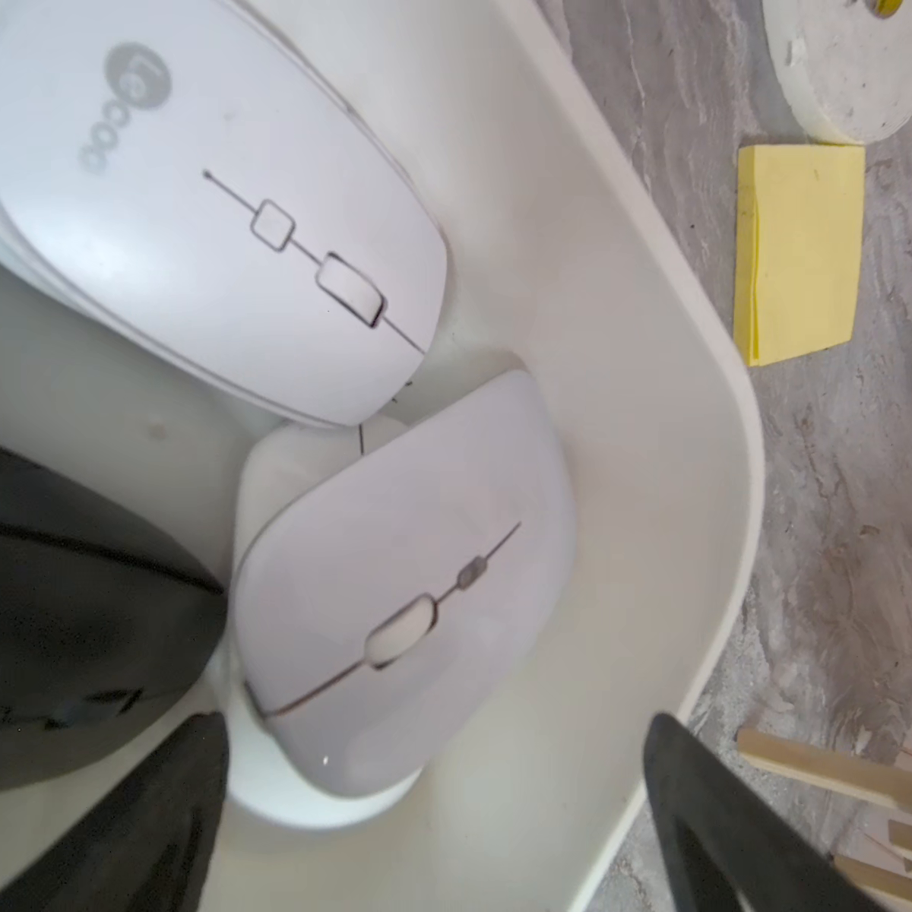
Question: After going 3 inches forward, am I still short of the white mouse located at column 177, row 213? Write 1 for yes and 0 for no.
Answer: 0

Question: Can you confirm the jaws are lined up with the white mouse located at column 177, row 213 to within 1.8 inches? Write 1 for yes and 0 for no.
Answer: 0

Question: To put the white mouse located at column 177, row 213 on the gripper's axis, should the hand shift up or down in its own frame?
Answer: up

